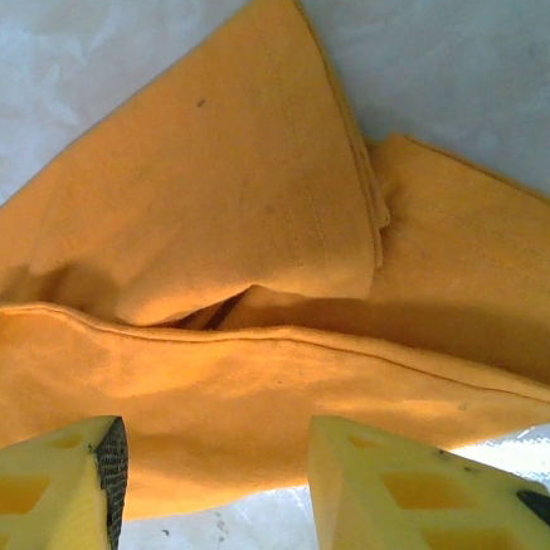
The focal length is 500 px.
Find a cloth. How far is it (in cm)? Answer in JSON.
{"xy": [189, 280], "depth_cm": 16.1}
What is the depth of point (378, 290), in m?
0.157
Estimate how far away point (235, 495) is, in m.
0.179
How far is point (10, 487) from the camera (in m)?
0.071
